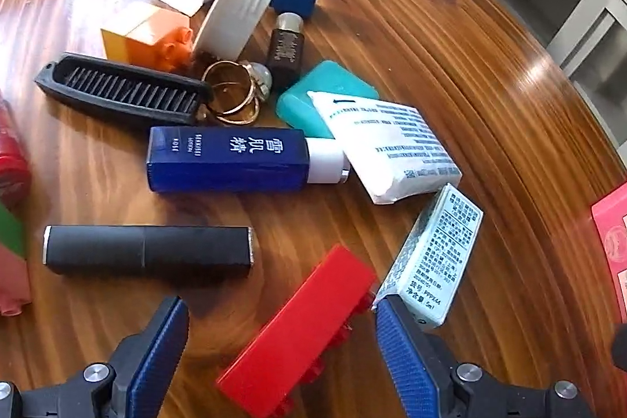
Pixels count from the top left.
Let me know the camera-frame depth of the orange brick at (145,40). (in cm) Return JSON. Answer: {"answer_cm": 15.6}
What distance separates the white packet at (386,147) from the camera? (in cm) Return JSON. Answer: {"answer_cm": 14.7}
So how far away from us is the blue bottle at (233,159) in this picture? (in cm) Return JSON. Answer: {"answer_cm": 14.4}
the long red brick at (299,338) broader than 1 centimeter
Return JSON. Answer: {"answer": true}
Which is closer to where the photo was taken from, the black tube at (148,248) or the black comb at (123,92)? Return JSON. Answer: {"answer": "black tube"}
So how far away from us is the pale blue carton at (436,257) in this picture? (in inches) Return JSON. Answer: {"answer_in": 5.4}
